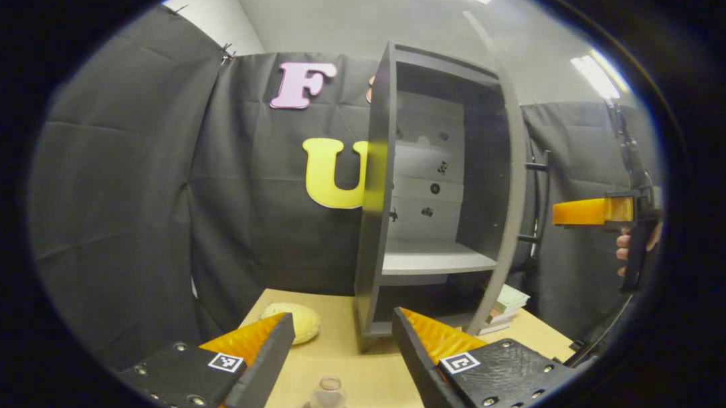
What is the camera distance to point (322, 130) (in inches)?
34.76

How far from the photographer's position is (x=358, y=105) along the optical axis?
91.6cm

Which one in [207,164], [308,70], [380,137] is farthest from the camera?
[308,70]

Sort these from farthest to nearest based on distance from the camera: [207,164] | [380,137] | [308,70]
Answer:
[308,70] → [207,164] → [380,137]

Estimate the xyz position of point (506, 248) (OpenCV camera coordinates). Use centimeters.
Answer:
(41.1, 13.8, 49.5)

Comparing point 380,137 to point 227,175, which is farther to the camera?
point 227,175

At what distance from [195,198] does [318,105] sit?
0.750m

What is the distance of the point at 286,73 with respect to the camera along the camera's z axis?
2.787 feet

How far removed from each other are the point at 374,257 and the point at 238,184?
2.218 ft

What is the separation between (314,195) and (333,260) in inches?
12.87

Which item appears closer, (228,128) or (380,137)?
(380,137)

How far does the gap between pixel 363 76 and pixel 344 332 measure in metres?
1.301

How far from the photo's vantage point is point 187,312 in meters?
0.585

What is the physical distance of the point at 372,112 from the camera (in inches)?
27.44

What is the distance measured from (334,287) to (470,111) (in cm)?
105.6

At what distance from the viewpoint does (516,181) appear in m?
0.485

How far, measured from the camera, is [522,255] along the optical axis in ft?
3.210

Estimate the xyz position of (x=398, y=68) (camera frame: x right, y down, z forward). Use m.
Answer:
(0.115, -0.448, 0.500)

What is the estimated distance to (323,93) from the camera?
35.12 inches

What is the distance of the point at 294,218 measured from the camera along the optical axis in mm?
847

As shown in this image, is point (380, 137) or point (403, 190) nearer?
point (380, 137)

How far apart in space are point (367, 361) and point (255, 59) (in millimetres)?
1634

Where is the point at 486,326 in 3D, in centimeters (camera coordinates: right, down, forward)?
(48.5, 51.4, 58.2)
